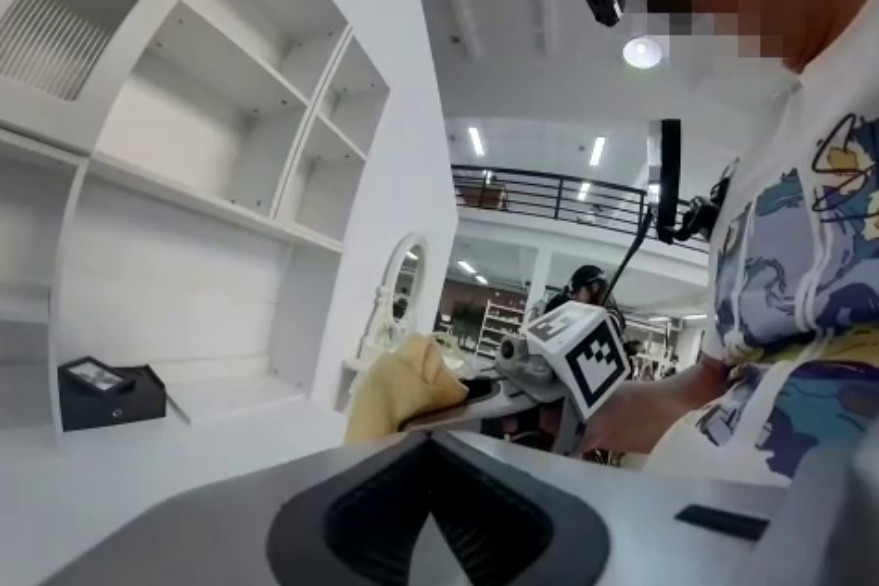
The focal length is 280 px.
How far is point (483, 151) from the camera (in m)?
5.251
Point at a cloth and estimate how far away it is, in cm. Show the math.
Location: (407, 382)
Edges: (380, 357), (407, 418)
Size in pixels = sqrt((407 - 380)^2 + (418 - 357)^2) = 67 px
Physical size ≈ 4.9 cm
Distance from the camera = focal length * physical size / size in pixels = 280 * 4.9 / 67 = 20.5 cm
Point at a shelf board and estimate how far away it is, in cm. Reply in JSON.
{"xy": [180, 193], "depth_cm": 41.6}
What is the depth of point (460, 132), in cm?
517.3
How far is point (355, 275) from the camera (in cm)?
134.7
